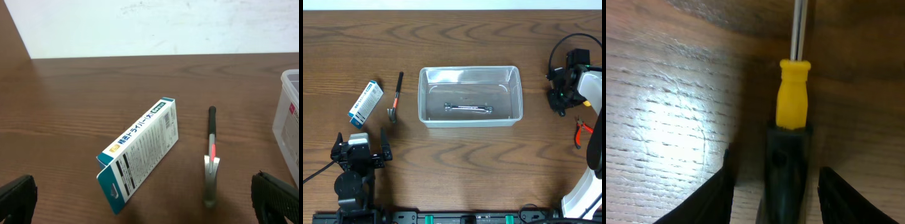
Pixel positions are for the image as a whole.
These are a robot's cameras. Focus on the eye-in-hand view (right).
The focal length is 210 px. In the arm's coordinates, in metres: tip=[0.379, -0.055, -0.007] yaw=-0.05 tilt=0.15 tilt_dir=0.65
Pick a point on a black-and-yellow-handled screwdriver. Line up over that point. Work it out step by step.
Black-and-yellow-handled screwdriver: at (792, 115)
Spot straight below the gripper: (774, 184)
Offset right in the image ≈ 0.005 m
Offset up in the image ≈ 0.037 m
Image right, in the arm's axes = (cos(yaw), sin(yaw)) = (cos(-0.05), sin(-0.05)) = (0.999, -0.050)
Image up, in the arm's axes = (-sin(yaw), cos(yaw)) = (0.050, 0.999)
Move = offset right × image right + offset up × image up = 0.005 × (0.999, -0.050) + 0.037 × (0.050, 0.999) = (0.007, 0.037) m
Goal = tip + move = (0.379, -0.055) + (0.007, 0.037) = (0.386, -0.018) m
Distance to move = √(0.007² + 0.037²) = 0.038 m
Lined up before moving (within 0.02 m)? 0.038 ≥ 0.02, so no
